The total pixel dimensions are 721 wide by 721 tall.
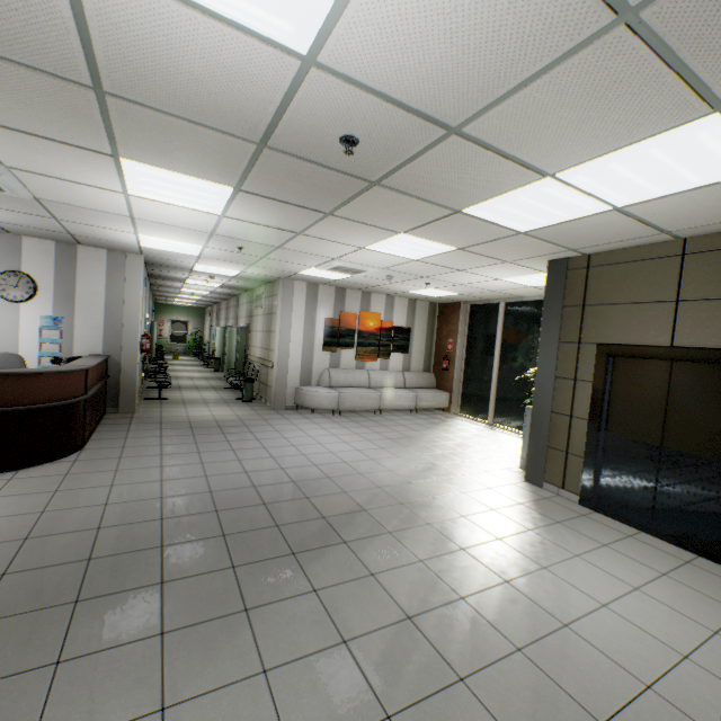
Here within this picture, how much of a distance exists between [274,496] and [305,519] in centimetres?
66

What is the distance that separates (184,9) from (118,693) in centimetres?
330

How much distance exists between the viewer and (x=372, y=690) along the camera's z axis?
1961 millimetres

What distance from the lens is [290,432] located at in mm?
7098

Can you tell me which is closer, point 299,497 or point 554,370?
point 299,497

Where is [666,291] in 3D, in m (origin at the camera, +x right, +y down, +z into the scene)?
(3.41, -0.77, 4.02)

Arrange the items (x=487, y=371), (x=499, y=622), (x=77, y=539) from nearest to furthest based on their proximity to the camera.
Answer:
(x=499, y=622) → (x=77, y=539) → (x=487, y=371)

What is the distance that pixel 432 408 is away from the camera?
10.5 meters

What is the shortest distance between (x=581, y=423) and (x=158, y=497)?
5243 millimetres

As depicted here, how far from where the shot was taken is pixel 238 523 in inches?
140

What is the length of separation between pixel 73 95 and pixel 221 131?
2.88 ft

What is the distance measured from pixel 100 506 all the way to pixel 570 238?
590 cm

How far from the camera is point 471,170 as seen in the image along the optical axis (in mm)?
2834

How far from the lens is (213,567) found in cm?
287

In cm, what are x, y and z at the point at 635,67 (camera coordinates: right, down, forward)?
(131, -140, 172)

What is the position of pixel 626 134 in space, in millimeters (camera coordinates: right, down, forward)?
(1648, -1398, 2230)

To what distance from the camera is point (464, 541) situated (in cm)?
357

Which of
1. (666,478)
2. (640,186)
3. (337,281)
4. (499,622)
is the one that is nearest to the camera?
(499,622)

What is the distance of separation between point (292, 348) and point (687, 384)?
7.49m

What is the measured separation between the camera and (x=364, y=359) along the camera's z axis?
10148 mm

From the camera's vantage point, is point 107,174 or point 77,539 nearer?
point 77,539

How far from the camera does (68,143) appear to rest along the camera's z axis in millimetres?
2967
